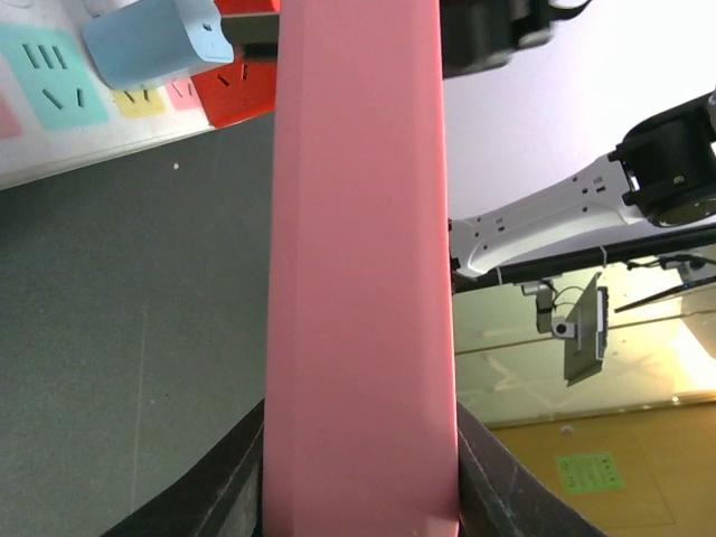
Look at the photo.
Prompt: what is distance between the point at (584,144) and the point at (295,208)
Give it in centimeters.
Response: 80.4 centimeters.

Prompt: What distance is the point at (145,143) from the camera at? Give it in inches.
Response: 7.7 inches.

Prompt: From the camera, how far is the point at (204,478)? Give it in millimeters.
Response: 61 millimeters.

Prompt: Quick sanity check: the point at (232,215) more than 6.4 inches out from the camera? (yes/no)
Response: Yes.

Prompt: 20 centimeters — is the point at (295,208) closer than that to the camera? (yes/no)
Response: Yes.

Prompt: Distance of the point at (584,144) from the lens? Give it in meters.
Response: 0.743 meters.

